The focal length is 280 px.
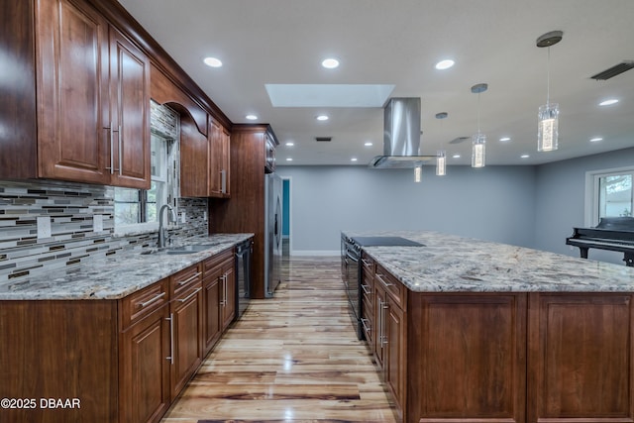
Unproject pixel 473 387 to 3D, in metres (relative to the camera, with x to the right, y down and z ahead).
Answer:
(0.80, 0.90, 1.43)

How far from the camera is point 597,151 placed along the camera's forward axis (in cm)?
584

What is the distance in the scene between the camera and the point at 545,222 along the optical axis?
7469 millimetres

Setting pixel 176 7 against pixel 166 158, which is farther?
pixel 166 158

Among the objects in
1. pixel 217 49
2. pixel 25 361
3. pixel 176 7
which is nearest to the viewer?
pixel 25 361

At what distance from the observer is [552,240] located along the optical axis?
7.25 meters

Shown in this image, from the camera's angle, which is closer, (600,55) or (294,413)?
(294,413)

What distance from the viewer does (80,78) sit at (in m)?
1.41

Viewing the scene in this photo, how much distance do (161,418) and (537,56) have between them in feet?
11.8

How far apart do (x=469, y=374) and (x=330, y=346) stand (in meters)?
1.41

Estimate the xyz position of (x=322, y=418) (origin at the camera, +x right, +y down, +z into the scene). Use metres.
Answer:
(0.03, 1.26, 1.71)

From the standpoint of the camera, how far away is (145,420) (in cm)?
143

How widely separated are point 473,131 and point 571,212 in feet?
15.0

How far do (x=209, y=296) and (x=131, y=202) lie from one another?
1.02m

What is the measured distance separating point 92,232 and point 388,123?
281 centimetres

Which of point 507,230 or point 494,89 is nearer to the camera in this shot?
point 494,89

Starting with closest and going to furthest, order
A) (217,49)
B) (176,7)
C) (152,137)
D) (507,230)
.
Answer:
(176,7)
(217,49)
(152,137)
(507,230)

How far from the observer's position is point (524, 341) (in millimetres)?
1425

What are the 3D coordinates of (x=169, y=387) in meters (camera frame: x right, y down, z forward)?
(-0.88, 1.05, 1.68)

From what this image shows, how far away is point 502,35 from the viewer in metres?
1.86

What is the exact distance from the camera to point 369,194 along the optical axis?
298 inches

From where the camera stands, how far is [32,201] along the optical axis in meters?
1.48

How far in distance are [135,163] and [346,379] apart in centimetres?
212
